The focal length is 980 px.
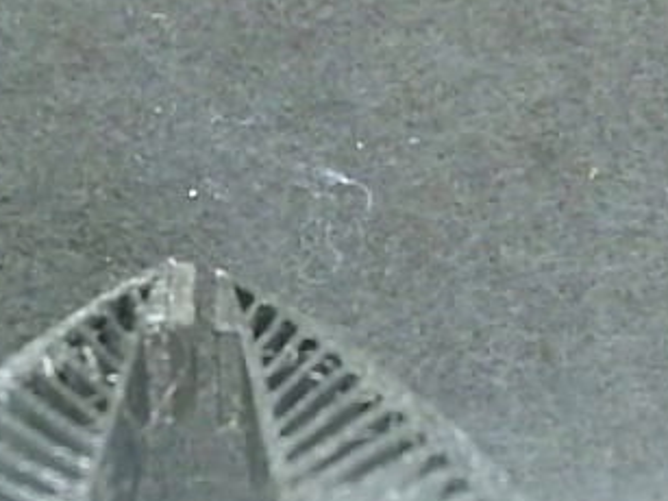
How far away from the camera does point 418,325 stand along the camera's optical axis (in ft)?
0.46

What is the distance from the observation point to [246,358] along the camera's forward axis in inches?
4.38

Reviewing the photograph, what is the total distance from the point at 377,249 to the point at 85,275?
0.135 ft

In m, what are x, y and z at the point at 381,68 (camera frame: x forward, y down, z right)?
(0.140, -0.026, 0.007)

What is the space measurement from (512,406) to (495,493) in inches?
1.83

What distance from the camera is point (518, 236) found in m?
0.14

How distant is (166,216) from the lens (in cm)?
13.7

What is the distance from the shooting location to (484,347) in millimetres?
140

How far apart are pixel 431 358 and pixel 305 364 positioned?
0.115 feet

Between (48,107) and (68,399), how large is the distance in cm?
4.9

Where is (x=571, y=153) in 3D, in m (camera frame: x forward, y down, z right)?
(0.141, -0.014, 0.034)

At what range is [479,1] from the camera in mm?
141

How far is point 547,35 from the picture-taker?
142mm

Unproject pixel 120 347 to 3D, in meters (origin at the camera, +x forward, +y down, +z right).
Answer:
(0.114, 0.011, -0.025)

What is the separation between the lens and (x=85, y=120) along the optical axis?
0.447 feet

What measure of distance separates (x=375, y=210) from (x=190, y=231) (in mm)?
26

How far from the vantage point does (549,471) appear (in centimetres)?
14.1
